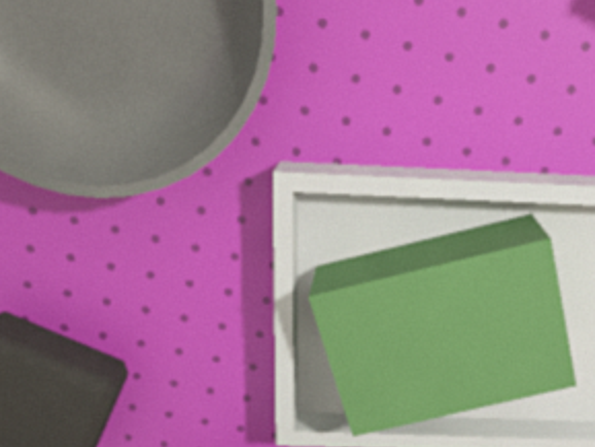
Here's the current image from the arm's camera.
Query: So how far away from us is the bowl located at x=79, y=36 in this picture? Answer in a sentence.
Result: Looking through the camera, the bowl located at x=79, y=36 is about 19.3 centimeters away.
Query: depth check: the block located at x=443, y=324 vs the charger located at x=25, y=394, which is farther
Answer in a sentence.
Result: Out of the block located at x=443, y=324 and the charger located at x=25, y=394, the one further from the camera is the charger.
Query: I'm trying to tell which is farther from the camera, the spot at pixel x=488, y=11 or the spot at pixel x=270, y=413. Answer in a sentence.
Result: Measured from the camera, the farther of the spot at pixel x=488, y=11 and the spot at pixel x=270, y=413 is the spot at pixel x=270, y=413.
